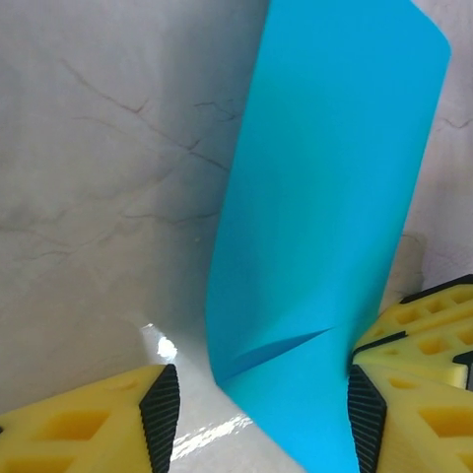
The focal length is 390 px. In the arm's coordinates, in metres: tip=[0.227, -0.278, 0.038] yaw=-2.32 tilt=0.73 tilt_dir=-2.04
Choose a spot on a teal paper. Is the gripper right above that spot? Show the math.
Teal paper: at (349, 73)
Spot straight below the gripper: (215, 350)
Gap right in the image ≈ 0.047 m
Gap up in the image ≈ 0.075 m
Image right, in the arm's axes = (cos(yaw), sin(yaw)) = (cos(-2.32), sin(-2.32)) = (-0.681, -0.732)
Image up, in the arm's axes = (-sin(yaw), cos(yaw)) = (0.732, -0.681)
Move = gap right × image right + gap up × image up = 0.047 × (-0.681, -0.732) + 0.075 × (0.732, -0.681) = (0.023, -0.085) m
Goal = tip + move = (0.227, -0.278) + (0.023, -0.085) = (0.250, -0.363) m
Distance to move = √(0.023² + (-0.085)²) = 0.088 m
Lined up (within 0.02 m)? 0.088 ≥ 0.02, so no
